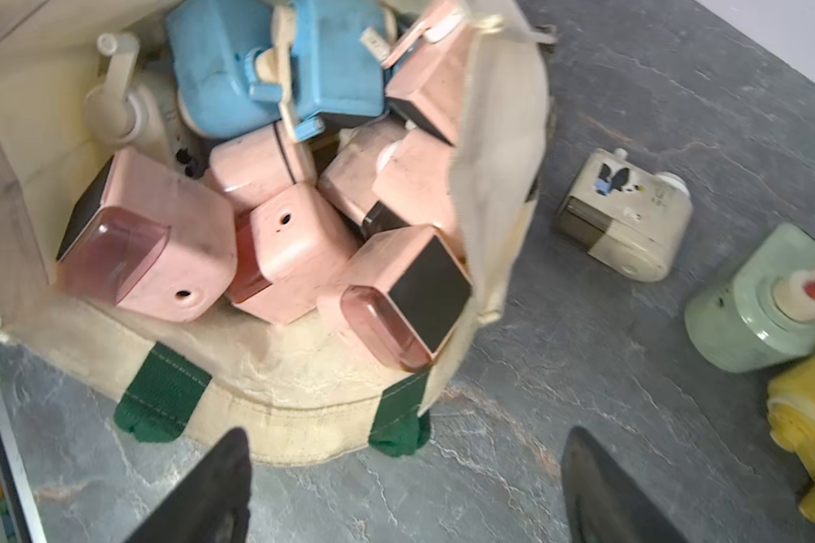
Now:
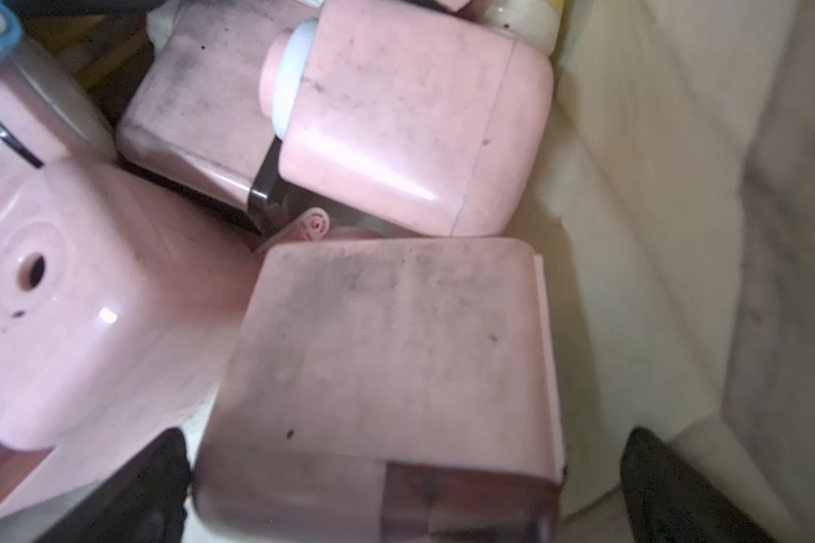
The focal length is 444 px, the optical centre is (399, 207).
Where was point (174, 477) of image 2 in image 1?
on the gripper
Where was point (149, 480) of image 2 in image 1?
on the gripper
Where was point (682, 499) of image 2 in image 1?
on the gripper
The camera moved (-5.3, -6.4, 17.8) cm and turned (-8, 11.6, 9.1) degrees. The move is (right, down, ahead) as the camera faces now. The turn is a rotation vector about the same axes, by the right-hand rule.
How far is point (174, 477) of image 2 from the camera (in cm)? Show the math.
Same point in image 1: it moves with the camera, so can't triangulate
Estimated depth ≈ 8.8 cm
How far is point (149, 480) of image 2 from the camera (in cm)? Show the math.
Same point in image 1: it moves with the camera, so can't triangulate
Estimated depth ≈ 8.1 cm
